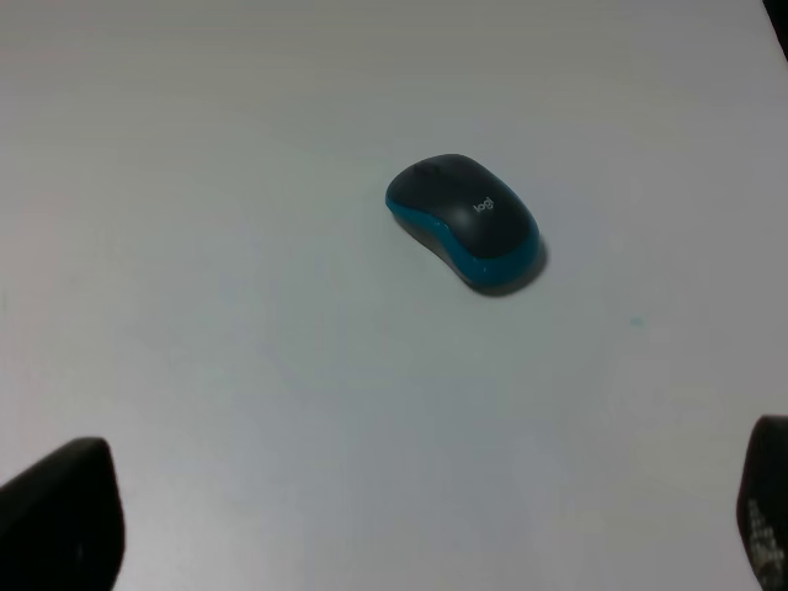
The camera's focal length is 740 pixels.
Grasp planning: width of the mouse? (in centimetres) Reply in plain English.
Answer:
I'd estimate 5.2 centimeters.
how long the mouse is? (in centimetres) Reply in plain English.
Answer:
I'd put the mouse at 8.9 centimeters.
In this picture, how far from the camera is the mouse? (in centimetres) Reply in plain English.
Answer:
The depth is 39.0 centimeters.
